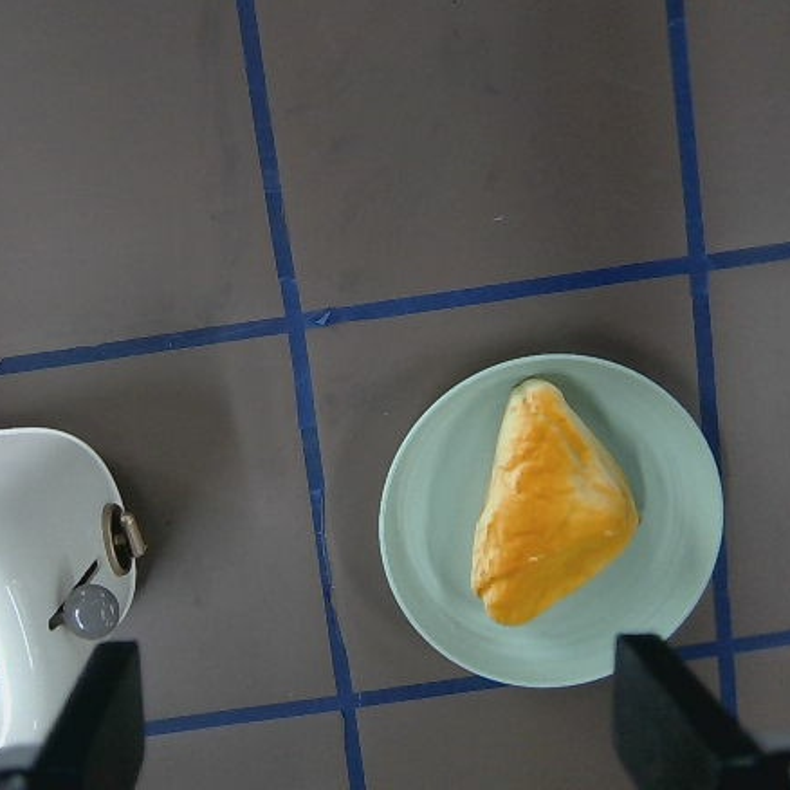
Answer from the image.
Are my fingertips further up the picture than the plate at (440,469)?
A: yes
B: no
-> B
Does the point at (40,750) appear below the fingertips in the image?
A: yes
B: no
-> A
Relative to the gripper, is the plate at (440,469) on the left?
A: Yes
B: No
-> B
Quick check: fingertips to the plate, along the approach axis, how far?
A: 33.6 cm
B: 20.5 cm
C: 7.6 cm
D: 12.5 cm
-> A
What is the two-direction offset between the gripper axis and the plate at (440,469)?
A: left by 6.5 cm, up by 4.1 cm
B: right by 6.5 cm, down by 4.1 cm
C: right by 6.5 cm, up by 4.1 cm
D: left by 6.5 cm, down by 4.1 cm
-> B
